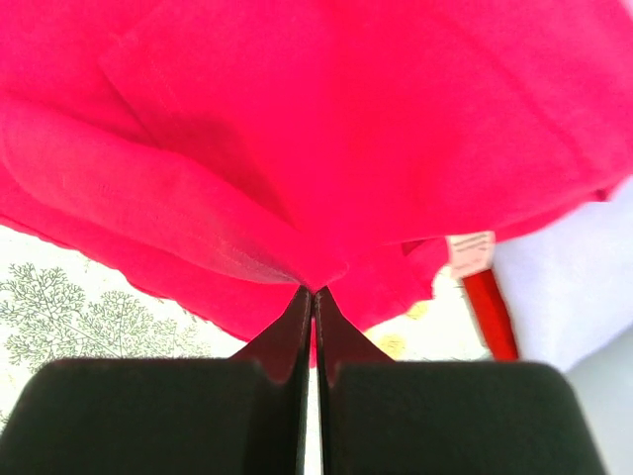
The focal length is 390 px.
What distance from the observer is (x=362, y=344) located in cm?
8.8

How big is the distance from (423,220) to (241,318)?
12.7 centimetres

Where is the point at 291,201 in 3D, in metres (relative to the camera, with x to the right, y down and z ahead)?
(-0.015, -0.024, 0.230)

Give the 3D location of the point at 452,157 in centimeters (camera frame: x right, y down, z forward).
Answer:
(6.9, -4.3, 19.6)

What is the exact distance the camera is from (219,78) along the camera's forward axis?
7.71 inches

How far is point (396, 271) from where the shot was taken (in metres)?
0.263

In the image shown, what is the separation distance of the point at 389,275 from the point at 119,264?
0.170 metres

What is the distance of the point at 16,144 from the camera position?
0.176 m

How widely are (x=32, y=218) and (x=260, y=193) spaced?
12.2 centimetres

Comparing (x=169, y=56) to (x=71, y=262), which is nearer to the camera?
(x=169, y=56)

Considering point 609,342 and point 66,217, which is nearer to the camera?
point 66,217

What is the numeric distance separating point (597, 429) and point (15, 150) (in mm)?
414

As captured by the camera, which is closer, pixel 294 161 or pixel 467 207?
pixel 467 207

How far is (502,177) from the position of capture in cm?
19.3

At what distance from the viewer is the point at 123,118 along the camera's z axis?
19.9 cm

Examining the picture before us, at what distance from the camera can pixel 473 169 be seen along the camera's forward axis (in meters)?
0.194

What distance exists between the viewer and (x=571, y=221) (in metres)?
0.223

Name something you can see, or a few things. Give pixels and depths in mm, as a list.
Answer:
- red cloth (346, 119): 214 mm
- white label (470, 252): 203 mm
